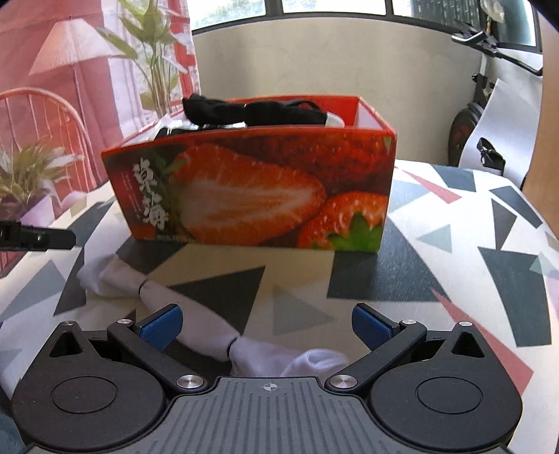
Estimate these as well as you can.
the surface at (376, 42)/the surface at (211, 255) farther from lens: the surface at (376, 42)
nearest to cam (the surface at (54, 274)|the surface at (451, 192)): the surface at (54, 274)
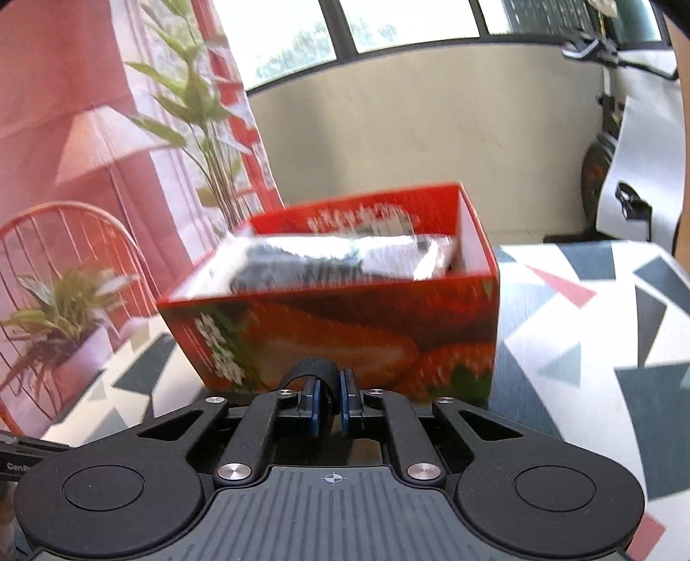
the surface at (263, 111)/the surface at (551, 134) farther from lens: the surface at (263, 111)
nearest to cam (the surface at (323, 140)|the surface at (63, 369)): the surface at (63, 369)
